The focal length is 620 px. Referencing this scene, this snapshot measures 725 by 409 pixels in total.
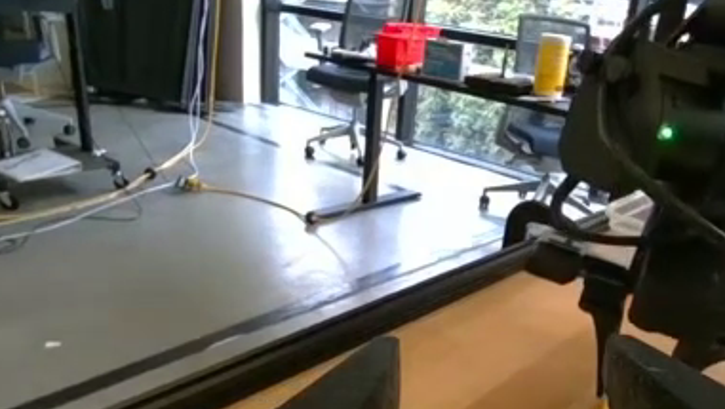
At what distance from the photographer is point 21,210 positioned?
9.676 feet

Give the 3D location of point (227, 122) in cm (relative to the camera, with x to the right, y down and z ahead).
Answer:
(-98.1, -59.7, 484.8)

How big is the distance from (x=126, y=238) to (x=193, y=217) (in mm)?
347

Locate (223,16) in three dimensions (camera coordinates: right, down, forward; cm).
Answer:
(-101.9, -140.8, 497.8)

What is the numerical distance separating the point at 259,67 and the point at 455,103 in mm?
1833

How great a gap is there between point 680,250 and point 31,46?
13.102ft

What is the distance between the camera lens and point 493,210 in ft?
11.361

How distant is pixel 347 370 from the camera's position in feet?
0.294

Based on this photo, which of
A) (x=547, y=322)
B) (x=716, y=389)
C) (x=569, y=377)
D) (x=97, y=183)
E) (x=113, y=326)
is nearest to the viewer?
(x=716, y=389)

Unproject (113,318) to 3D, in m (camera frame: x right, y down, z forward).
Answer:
(-0.807, 0.379, 2.117)

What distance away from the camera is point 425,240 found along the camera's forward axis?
2977 mm

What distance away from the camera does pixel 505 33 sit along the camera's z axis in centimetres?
367.3

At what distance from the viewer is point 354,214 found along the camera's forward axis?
3.237 meters

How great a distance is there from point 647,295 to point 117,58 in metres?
5.120

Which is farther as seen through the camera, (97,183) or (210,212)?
(97,183)

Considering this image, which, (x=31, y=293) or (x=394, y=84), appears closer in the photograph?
(x=31, y=293)

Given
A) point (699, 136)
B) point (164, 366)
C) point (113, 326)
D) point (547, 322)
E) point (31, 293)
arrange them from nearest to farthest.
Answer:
point (699, 136) → point (547, 322) → point (164, 366) → point (113, 326) → point (31, 293)

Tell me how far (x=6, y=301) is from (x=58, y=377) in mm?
520

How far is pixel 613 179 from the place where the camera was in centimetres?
31.9

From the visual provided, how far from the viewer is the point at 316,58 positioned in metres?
2.928

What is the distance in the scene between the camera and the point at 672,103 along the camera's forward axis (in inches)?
12.02

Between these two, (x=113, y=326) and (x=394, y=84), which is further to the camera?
(x=394, y=84)

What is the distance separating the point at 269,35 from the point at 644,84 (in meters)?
5.049
